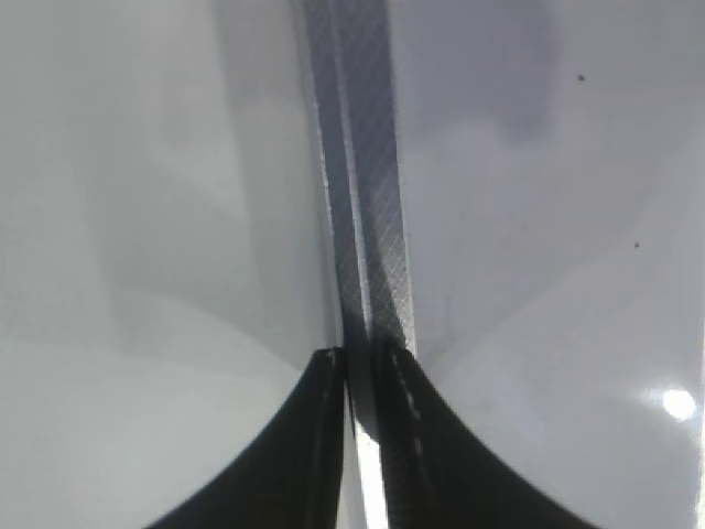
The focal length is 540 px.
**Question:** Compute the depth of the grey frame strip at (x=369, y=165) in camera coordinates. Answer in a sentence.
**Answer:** That's 0.110 metres.

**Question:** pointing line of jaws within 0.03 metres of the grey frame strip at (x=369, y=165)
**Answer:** No.

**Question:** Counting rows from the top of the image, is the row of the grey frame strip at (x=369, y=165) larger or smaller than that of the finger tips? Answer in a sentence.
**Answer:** The row number is smaller for the grey frame strip at (x=369, y=165).

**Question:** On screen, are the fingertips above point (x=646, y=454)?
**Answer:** Yes.

